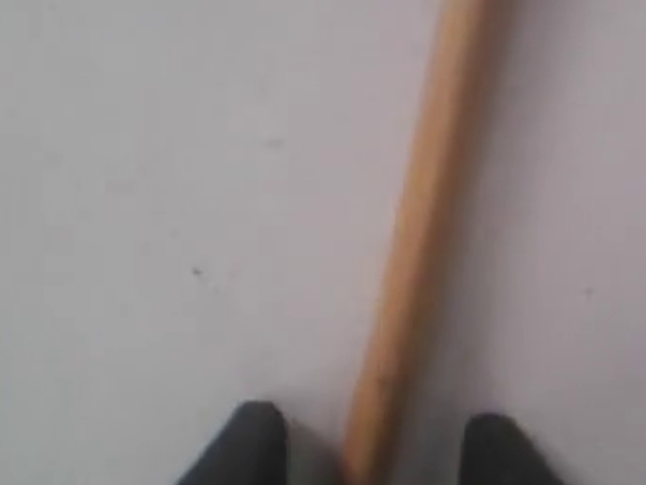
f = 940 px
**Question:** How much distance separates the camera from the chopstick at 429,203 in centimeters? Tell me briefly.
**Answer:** The camera sees the chopstick at 429,203 at a depth of 11.7 cm.

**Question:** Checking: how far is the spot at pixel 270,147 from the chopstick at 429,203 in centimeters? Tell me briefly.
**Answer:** As the crow flies, the spot at pixel 270,147 to the chopstick at 429,203 is 2.1 cm.

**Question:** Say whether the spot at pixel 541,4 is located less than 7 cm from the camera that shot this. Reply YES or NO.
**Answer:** NO

